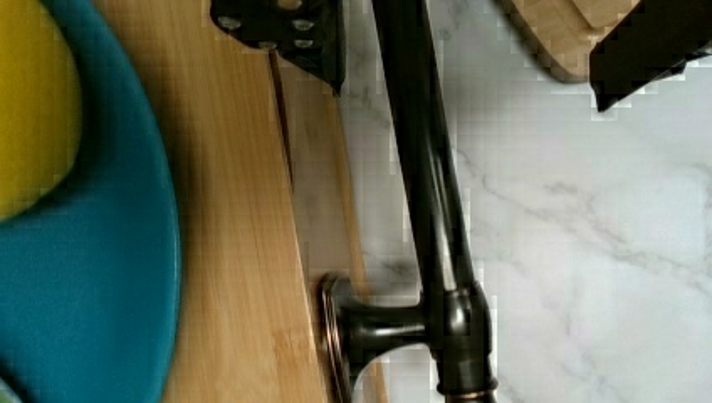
**Question:** Find the distance between point (106, 252) and the camera. Answer in metres. Answer in JSON.
**Answer:** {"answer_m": 0.174}

**Question:** Could you estimate how far point (497, 284) is from the camera? Answer in metres. Answer in JSON.
**Answer:** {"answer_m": 0.293}

**Question:** Compute the depth of point (652, 249) in camera coordinates. Answer in metres. Answer in JSON.
**Answer:** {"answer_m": 0.280}

**Question:** i need the depth for point (420, 138)
Answer in metres. Answer in JSON.
**Answer:** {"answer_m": 0.207}

**Question:** Depth to point (571, 128), please. Answer in metres. Answer in JSON.
**Answer:** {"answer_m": 0.285}

**Question:** Depth to point (99, 146), please. Answer in metres. Answer in JSON.
**Answer:** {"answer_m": 0.168}

**Question:** Report the depth value at point (415, 333). Answer in metres. Answer in JSON.
**Answer:** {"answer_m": 0.207}

